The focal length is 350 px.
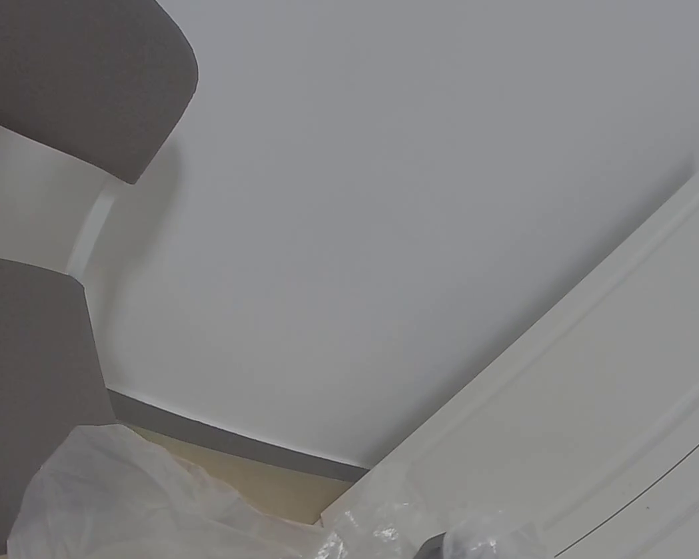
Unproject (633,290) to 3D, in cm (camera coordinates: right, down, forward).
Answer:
(52.0, -0.5, 50.4)

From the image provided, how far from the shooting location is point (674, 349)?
38.5cm

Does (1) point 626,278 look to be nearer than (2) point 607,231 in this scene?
Yes

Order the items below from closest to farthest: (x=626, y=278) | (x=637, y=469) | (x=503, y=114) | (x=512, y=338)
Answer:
(x=637, y=469), (x=626, y=278), (x=503, y=114), (x=512, y=338)

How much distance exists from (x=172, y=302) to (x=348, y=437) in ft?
2.082

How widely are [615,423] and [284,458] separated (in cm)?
91.5

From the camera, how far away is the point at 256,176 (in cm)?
63.2

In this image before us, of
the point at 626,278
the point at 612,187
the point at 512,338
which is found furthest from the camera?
the point at 512,338

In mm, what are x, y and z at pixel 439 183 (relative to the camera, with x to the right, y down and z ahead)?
(172, -198, 686)

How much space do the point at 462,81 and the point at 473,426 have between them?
26.67 inches

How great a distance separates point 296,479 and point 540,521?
2.624 feet

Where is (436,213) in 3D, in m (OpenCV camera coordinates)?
(0.174, -0.141, 0.714)

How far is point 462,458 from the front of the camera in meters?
0.594

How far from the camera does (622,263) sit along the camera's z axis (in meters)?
0.552

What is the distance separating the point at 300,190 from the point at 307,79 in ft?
0.626

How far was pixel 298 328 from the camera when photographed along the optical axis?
78.5cm

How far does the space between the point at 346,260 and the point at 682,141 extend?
100.2cm

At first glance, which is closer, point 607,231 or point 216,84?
point 216,84

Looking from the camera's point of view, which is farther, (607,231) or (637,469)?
(607,231)

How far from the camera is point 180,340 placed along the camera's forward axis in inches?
29.09

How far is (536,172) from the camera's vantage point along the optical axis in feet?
2.285

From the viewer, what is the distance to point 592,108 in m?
0.632

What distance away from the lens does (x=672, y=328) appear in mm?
406
